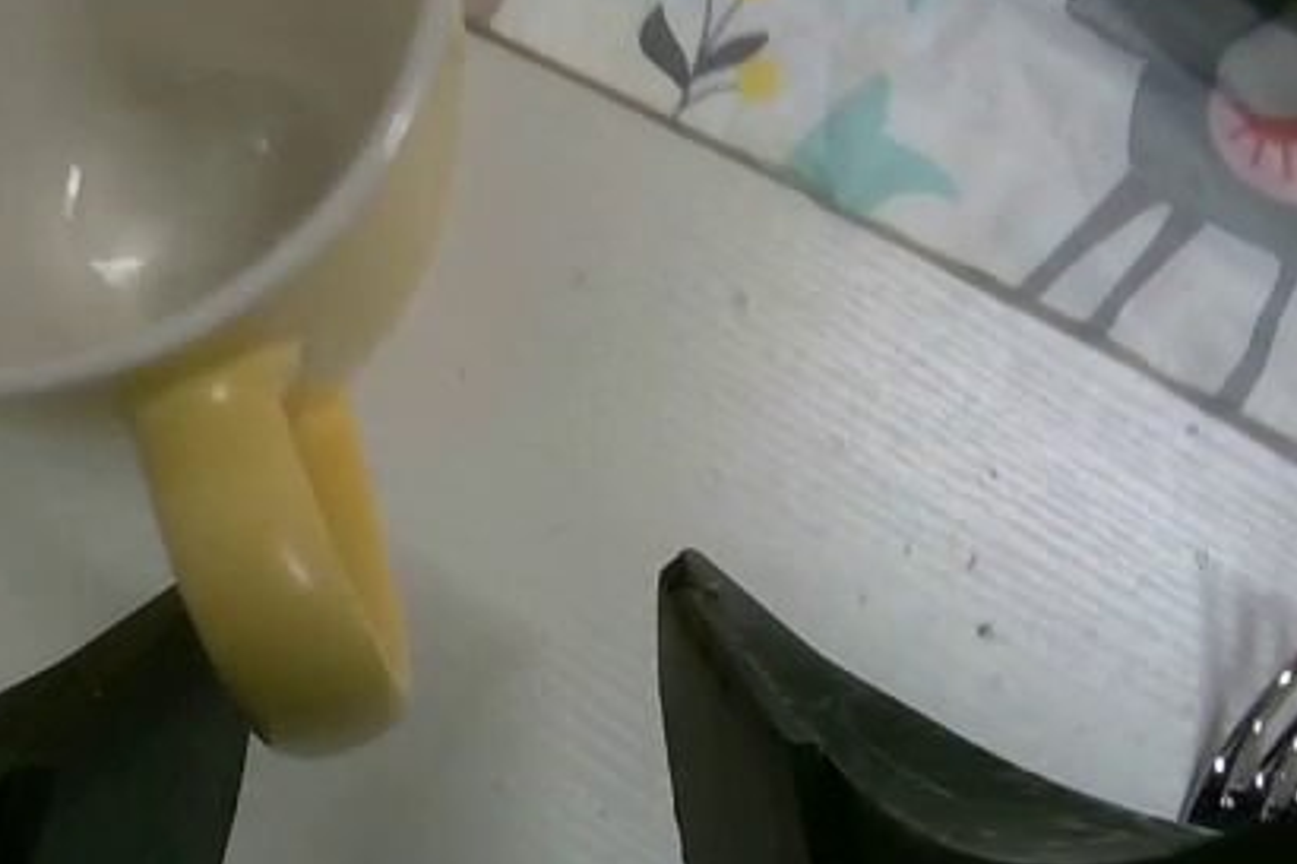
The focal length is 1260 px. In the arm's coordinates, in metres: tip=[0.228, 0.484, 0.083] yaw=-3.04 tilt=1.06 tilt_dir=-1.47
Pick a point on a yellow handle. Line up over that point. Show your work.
Yellow handle: pixel (286, 561)
Where the gripper would land: (463, 606)
Error right in the picture: about -0.012 m
Error up in the picture: about -0.001 m
Picture right, in the arm's axes = (cos(yaw), sin(yaw)) = (cos(-3.04), sin(-3.04)) = (-0.995, -0.101)
Picture up, in the arm's axes = (-sin(yaw), cos(yaw)) = (0.101, -0.995)
Move = error right * picture right + error up * picture up = -0.012 * (-0.995, -0.101) + (-0.001) * (0.101, -0.995) = (0.012, 0.002) m
New position = tip + move = (0.228, 0.484) + (0.012, 0.002) = (0.240, 0.486) m
Distance to move = sqrt(0.012^2 + 0.002^2) = 0.012 m
Lined up before the move (within 0.02 m)? 0.012 < 0.02, so yes
